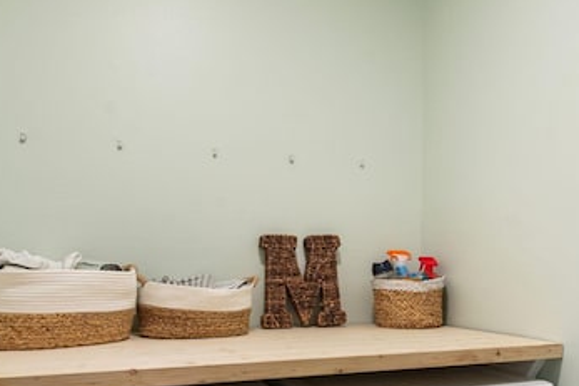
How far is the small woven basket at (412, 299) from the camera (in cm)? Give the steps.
Edge pixels: (372, 303), (444, 303)
True span ≈ 22.6 cm
Span in the image = 444 - 372 = 72 px
Focal length ≈ 600 px
Distance = focal length * true span / span in the image = 600 * 22.6 / 72 = 188.3 cm
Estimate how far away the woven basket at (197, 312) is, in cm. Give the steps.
Edge pixels: (137, 310), (252, 307)
True span ≈ 31.3 cm
Span in the image = sqrt((252 - 137)^2 + (310 - 307)^2) = 115 px
Distance = focal length * true span / span in the image = 600 * 31.3 / 115 = 163.3 cm
